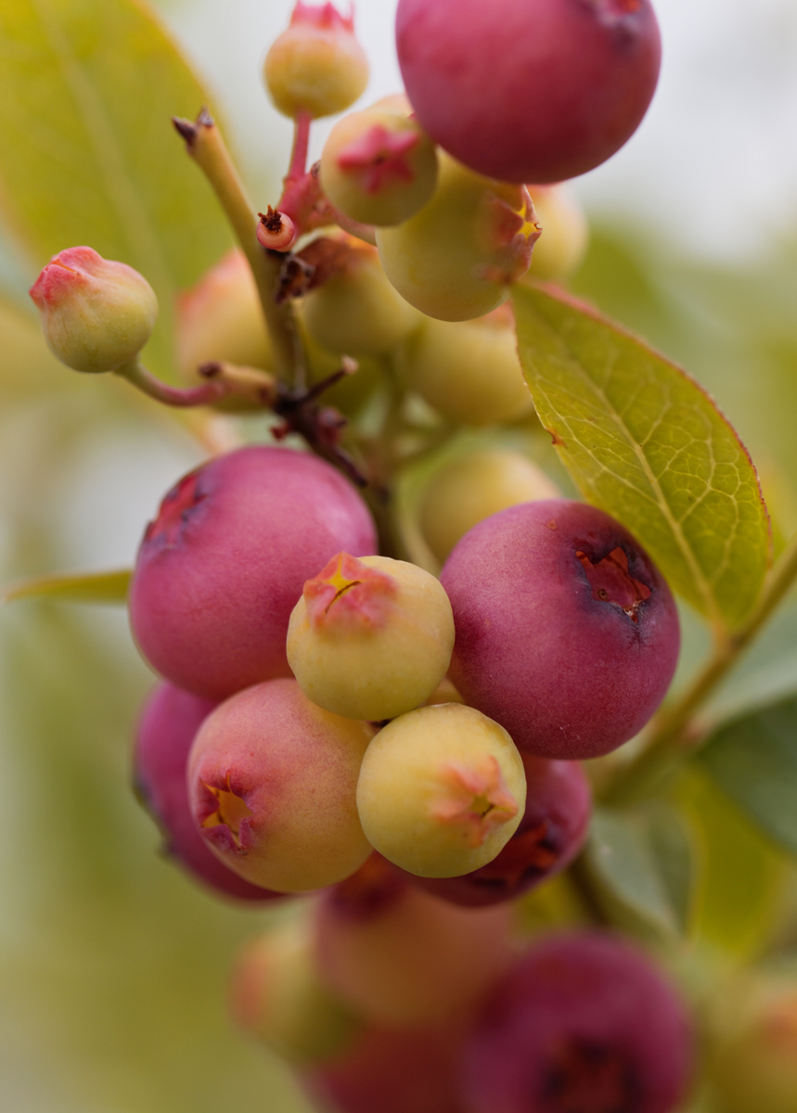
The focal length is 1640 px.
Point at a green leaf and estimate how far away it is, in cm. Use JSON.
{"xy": [648, 450], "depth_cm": 8.4}
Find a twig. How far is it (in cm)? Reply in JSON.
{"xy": [244, 229], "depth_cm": 8.3}
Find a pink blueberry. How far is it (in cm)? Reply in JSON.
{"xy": [561, 628], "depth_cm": 7.9}
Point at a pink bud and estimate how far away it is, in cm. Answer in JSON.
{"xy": [94, 310], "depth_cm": 7.9}
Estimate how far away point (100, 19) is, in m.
0.106
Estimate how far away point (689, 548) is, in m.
0.092
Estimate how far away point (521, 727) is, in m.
0.080
